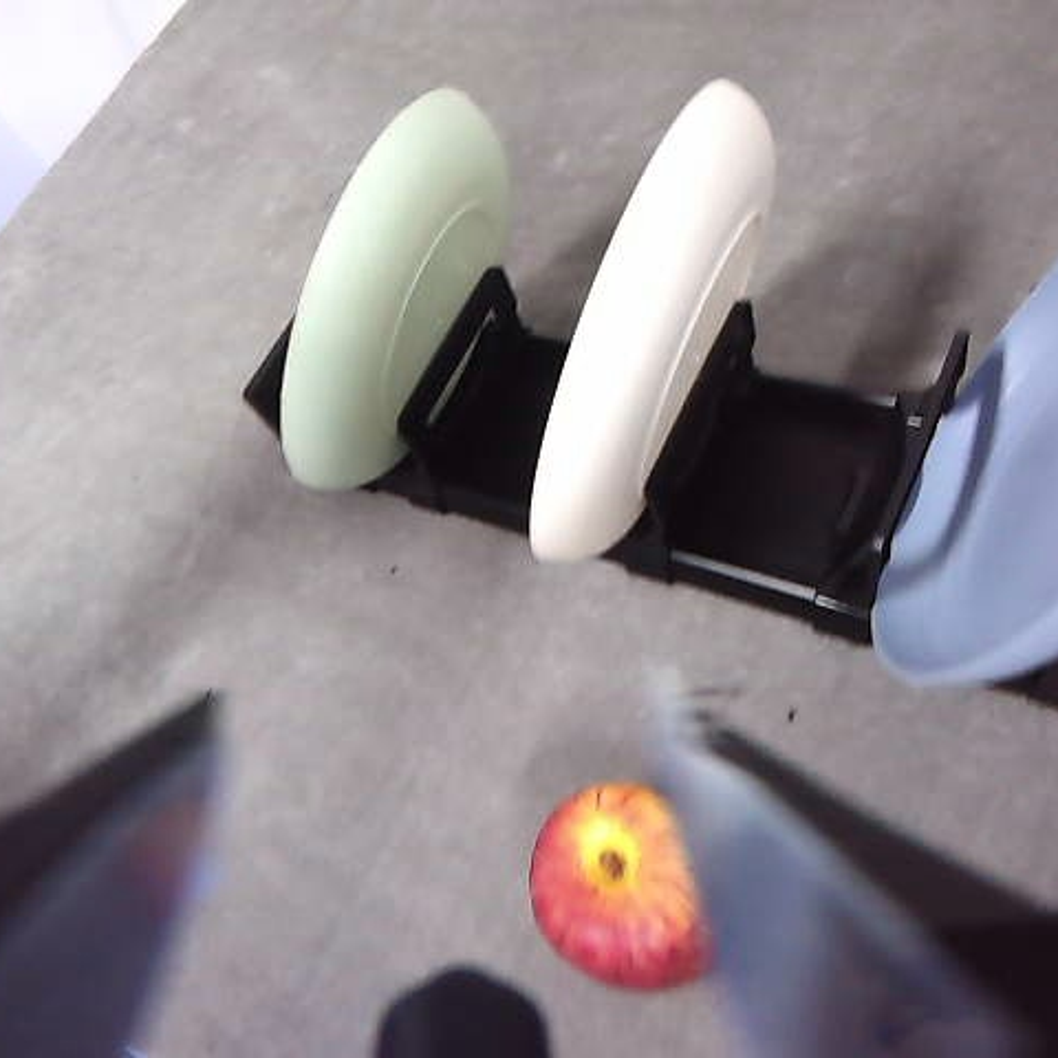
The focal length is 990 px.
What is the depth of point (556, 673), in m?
0.472
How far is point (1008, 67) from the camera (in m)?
0.552
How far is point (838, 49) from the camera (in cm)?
61.0
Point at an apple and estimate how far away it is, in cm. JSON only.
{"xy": [616, 882], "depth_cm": 35.6}
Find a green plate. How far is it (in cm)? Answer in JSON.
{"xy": [386, 287], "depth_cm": 41.9}
